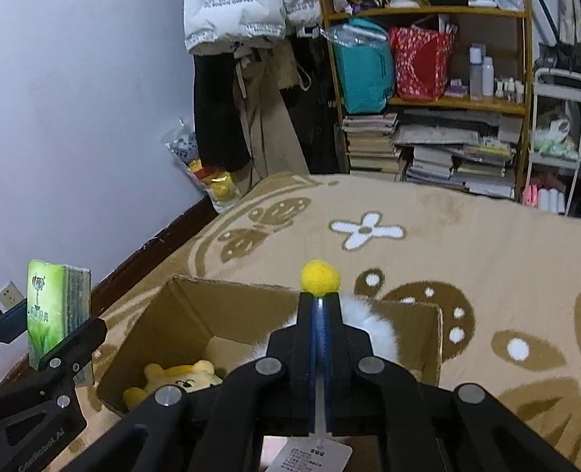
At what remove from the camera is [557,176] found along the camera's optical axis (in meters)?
0.933

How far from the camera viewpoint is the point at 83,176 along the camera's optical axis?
96.7 centimetres

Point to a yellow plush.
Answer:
[178, 382]

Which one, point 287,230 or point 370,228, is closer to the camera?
point 370,228

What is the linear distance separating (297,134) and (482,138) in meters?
0.692

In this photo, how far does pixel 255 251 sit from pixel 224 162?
2.512 feet

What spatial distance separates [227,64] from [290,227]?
0.757 m

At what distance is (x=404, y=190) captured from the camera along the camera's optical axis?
1.762ft

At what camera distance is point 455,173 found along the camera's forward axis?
1050 mm

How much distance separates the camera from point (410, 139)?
105.5cm

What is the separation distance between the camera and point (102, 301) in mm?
1106

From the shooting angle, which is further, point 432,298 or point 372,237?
point 372,237

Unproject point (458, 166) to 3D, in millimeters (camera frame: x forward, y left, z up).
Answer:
(1042, -610, 251)

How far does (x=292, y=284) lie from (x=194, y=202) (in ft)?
3.664

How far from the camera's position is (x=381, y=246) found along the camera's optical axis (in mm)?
428

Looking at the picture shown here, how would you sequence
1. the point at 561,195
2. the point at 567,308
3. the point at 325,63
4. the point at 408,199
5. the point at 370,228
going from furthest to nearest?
the point at 325,63 > the point at 561,195 > the point at 408,199 > the point at 370,228 > the point at 567,308

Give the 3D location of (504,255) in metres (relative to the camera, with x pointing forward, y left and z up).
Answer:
(0.363, -0.285, -0.029)

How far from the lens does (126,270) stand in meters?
1.180
